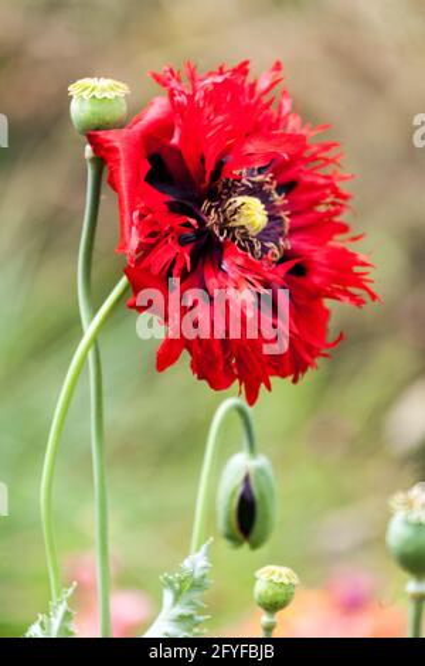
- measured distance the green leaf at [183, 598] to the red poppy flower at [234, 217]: 14 cm
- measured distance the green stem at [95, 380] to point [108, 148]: 7 cm
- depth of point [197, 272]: 74 cm
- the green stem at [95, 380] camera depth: 71 cm
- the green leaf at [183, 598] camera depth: 69 cm
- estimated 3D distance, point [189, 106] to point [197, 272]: 5 cm
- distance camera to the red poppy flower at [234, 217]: 76 cm
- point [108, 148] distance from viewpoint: 72 cm
